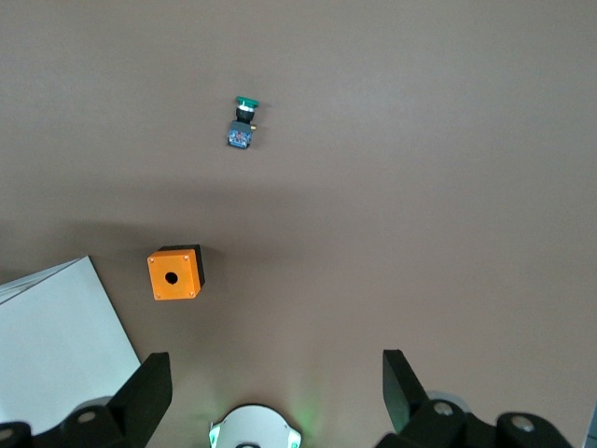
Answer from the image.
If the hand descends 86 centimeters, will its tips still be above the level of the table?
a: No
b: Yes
a: No
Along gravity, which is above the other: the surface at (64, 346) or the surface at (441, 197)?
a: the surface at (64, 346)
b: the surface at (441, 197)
a: the surface at (64, 346)
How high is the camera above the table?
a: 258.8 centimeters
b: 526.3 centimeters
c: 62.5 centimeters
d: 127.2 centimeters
c: 62.5 centimeters
